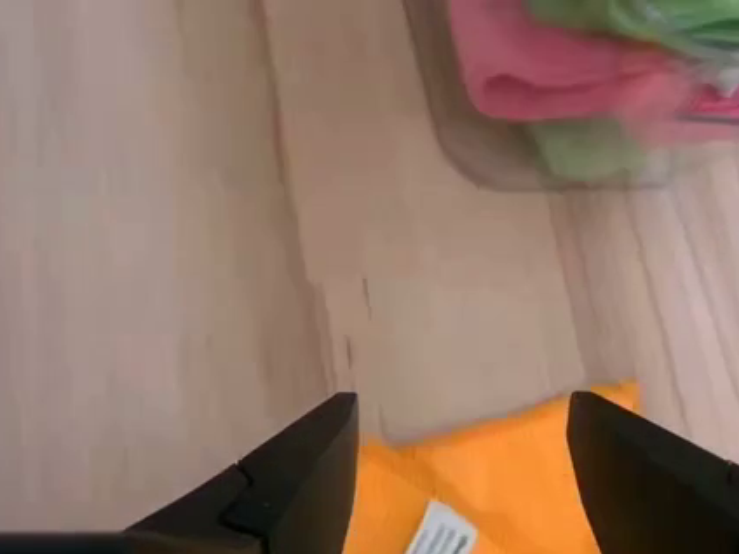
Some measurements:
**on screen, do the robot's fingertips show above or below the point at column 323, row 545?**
above

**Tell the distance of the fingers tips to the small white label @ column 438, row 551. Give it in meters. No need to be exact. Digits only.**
0.11

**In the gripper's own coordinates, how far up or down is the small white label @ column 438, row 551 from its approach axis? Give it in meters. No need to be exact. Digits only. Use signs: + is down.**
0.09

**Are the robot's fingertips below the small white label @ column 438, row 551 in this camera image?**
no

